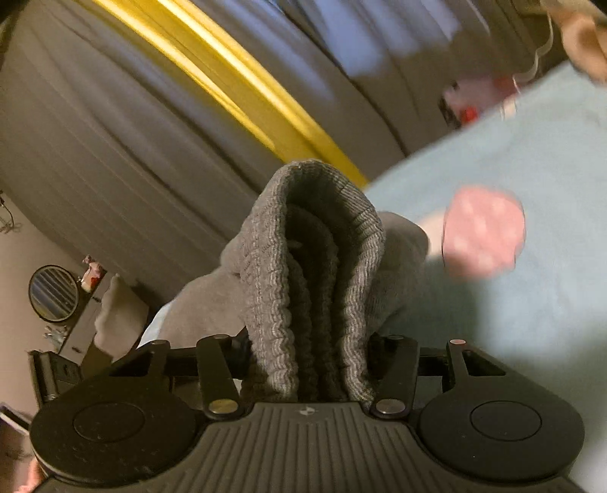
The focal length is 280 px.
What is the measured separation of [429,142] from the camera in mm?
1026

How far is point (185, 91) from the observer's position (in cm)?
93.4

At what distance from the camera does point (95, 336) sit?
1.218 meters

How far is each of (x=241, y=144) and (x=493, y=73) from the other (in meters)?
1.117

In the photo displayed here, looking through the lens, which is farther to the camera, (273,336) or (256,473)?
(273,336)

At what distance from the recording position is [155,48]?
0.788m

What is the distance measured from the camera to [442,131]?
0.996 m

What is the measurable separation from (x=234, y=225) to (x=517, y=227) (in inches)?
48.99

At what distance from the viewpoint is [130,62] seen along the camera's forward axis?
80.1 centimetres

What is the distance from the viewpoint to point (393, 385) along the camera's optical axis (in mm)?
65

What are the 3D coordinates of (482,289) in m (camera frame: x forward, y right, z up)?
(0.220, 0.158, -0.029)

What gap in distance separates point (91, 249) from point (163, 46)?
1301 millimetres

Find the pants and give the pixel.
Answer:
[315, 266]

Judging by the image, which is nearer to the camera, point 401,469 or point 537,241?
point 401,469

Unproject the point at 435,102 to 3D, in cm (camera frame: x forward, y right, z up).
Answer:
(92.4, 50.9, 62.3)

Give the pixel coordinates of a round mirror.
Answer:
[53, 292]

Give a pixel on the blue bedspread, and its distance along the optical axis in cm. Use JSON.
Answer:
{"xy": [512, 296], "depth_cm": 19.4}

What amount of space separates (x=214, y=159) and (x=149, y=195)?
402mm

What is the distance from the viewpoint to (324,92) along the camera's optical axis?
0.891 m

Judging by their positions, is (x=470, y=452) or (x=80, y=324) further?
(x=80, y=324)
